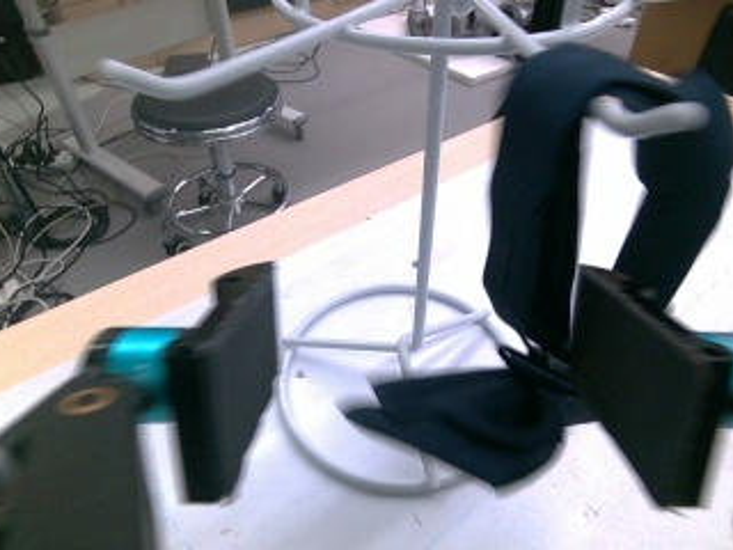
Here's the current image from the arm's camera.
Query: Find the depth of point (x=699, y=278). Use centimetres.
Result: 33.5 centimetres
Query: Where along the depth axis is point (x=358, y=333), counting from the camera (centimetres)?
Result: 30.8 centimetres
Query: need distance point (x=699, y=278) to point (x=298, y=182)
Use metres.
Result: 1.366 metres
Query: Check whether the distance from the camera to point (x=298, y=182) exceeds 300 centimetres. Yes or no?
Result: No
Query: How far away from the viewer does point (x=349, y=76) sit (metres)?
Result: 2.195 metres
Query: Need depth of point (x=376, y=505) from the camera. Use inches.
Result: 9.2 inches
